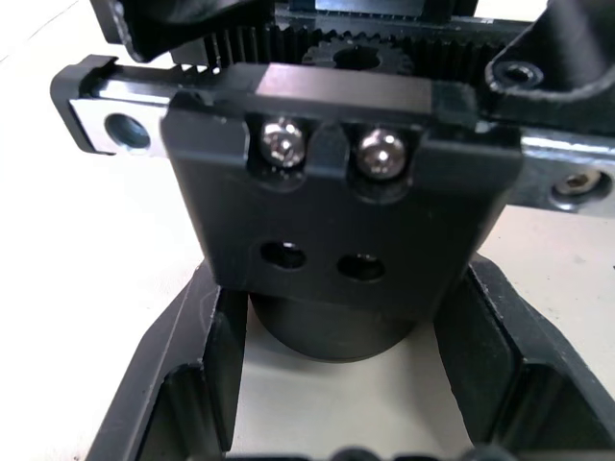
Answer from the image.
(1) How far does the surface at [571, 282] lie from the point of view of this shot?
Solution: Maybe 98 millimeters.
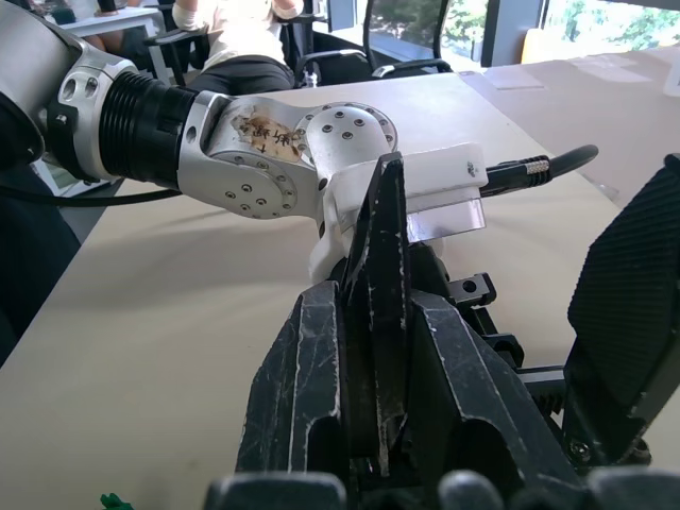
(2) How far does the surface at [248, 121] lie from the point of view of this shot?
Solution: Maybe 219 millimeters.
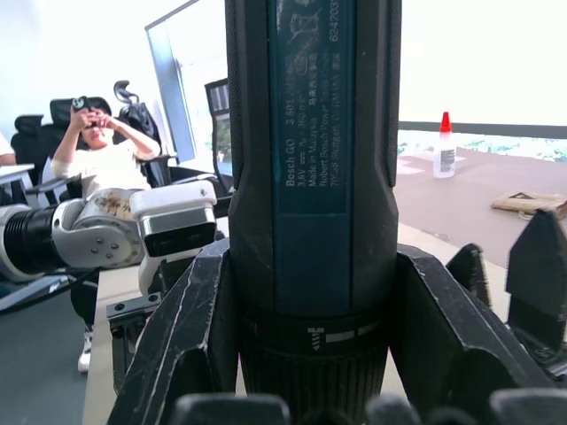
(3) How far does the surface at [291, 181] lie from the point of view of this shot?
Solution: Maybe 65 millimeters.
